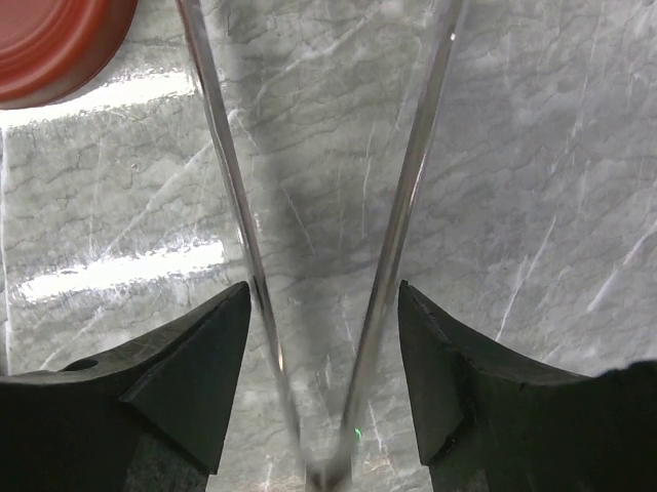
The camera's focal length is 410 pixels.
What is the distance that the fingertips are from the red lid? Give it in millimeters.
approx. 122 mm
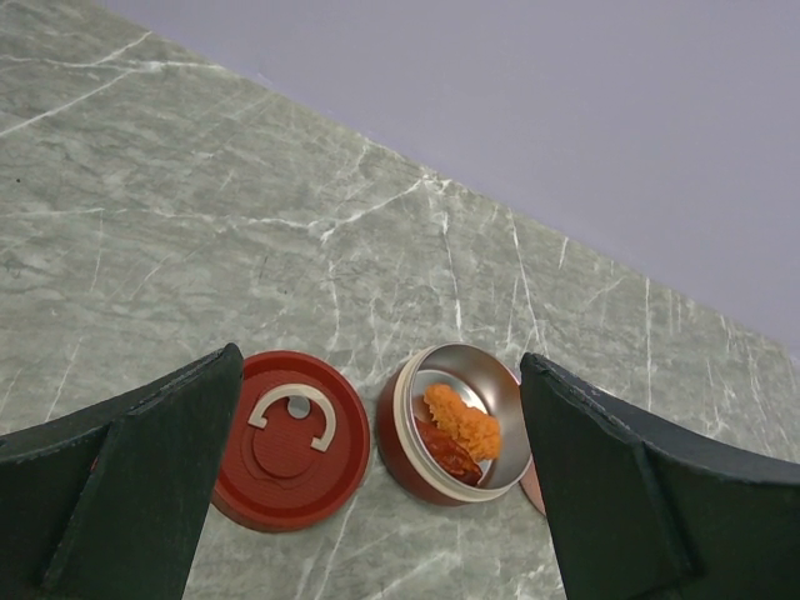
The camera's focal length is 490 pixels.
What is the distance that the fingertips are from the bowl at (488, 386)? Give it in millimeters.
approx. 263 mm
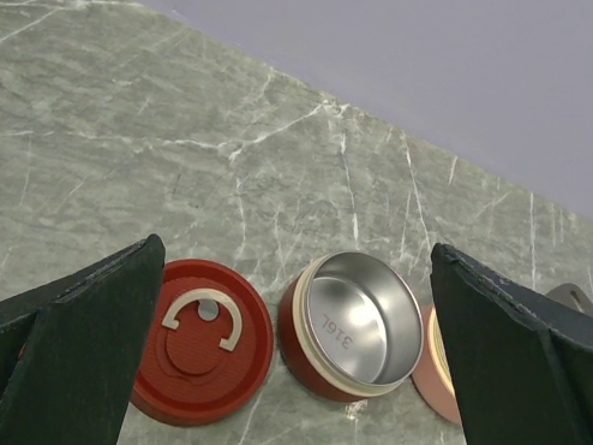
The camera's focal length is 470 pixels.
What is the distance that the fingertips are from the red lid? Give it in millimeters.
approx. 216 mm
